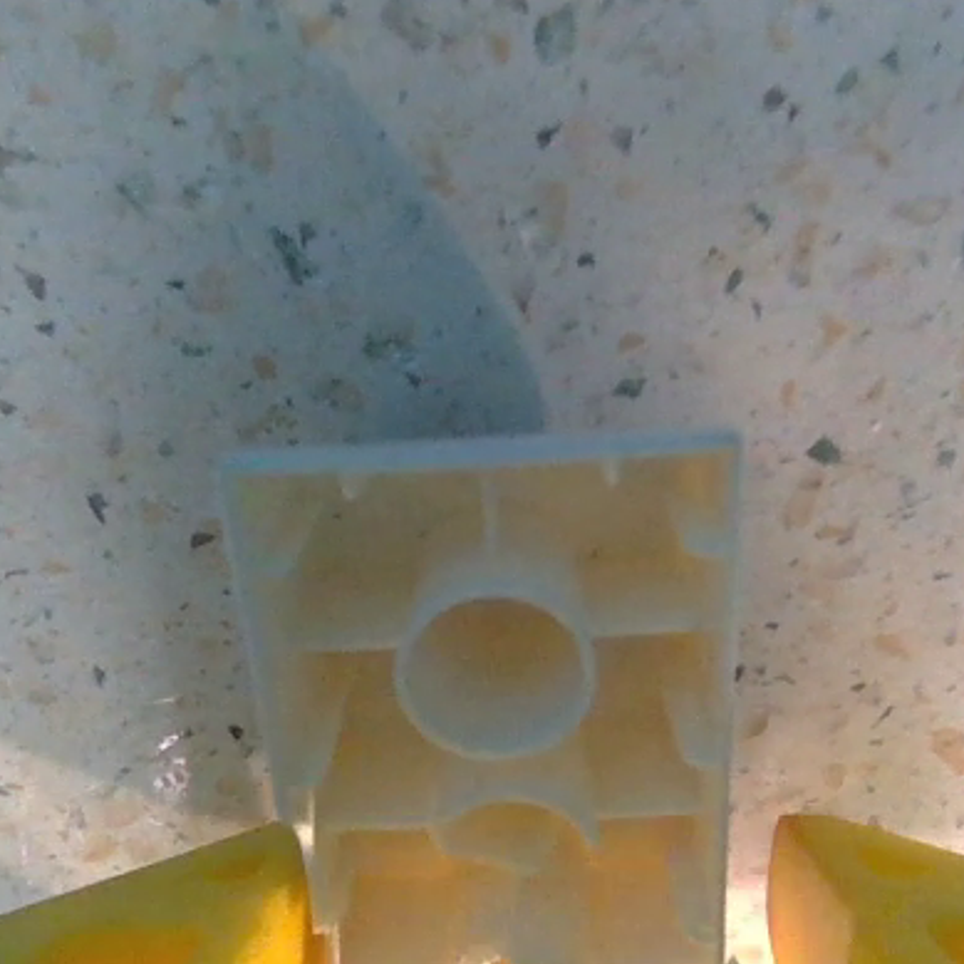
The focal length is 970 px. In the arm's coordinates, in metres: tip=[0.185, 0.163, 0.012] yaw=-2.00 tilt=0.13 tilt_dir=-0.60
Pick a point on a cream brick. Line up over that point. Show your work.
Cream brick: pixel (491, 645)
Spot straight below the gripper: (558, 868)
Gap right in the picture ~ -0.005 m
Gap up in the picture ~ 0.027 m
Picture right, in the arm's axes = (cos(yaw), sin(yaw)) = (cos(-2.00), sin(-2.00)) = (-0.416, -0.909)
Picture up, in the arm's axes = (-sin(yaw), cos(yaw)) = (0.909, -0.416)
Move = gap right * picture right + gap up * picture up = -0.005 * (-0.416, -0.909) + 0.027 * (0.909, -0.416) = (0.027, -0.007) m
Goal = tip + move = (0.185, 0.163) + (0.027, -0.007) = (0.212, 0.156) m
Length of the move = sqrt(0.027**2 + (-0.007)**2) = 0.028 m
Lined up before moving (within 0.02 m)? 0.028 >= 0.02, so no
